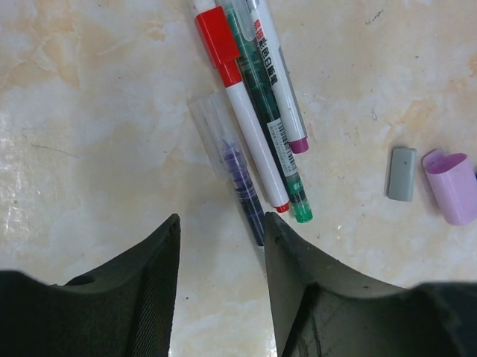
> Give the depth of the pen at [213, 27] relative to the camera.
1: 60.9 centimeters 2: 29.4 centimeters 3: 14.2 centimeters 4: 6.9 centimeters
3
> Between the pink cap at [450, 174] and the pen at [213, 27], how far is it?
1: 28.2 centimeters 2: 4.3 centimeters 3: 15.0 centimeters 4: 8.0 centimeters
3
> How far from the camera would you say the pink cap at [450, 174] is?
1: 17.8 centimeters 2: 8.5 centimeters
1
> The length of the pink cap at [450, 174] is what?
1: 2.9 centimeters 2: 4.4 centimeters
2
